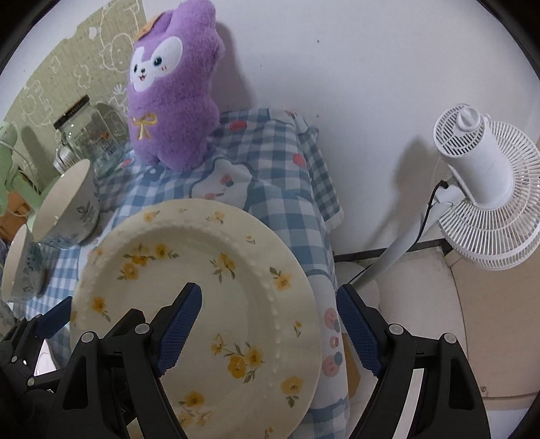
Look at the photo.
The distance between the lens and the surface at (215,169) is 216 millimeters.
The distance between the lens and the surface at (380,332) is 70 millimeters.
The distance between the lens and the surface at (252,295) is 126 millimeters.
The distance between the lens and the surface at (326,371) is 111 millimeters.
